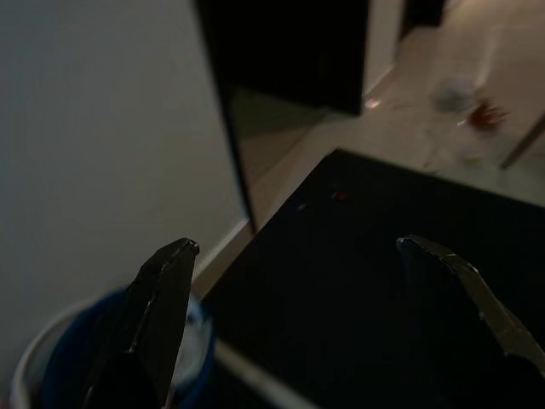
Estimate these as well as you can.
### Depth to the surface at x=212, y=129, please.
Roughly 80.4 cm

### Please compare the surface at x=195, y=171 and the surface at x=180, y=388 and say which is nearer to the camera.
The surface at x=180, y=388

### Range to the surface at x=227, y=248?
Roughly 100.2 cm

